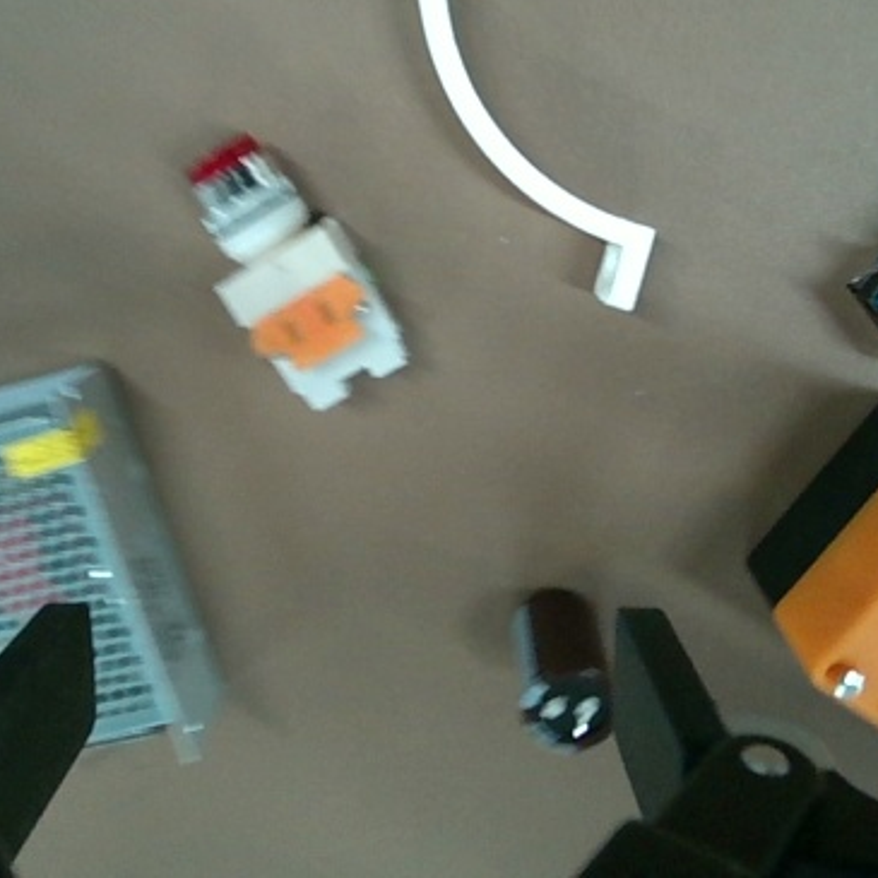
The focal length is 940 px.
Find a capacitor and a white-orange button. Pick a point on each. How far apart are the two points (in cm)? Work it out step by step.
Capacitor: at (564, 669), depth ≈ 27.8 cm
White-orange button: at (299, 309), depth ≈ 26.8 cm
Difference in the image plane ≈ 13.3 cm
Depth difference = 27.8 − 26.8 = 1.0 cm
Straight-line distance = √(difference in the image plane² + depth difference²) = √(13.3² + 1.0²) = 13.3 cm
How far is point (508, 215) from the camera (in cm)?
29.0
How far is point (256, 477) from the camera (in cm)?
31.4
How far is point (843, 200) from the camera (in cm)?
28.4
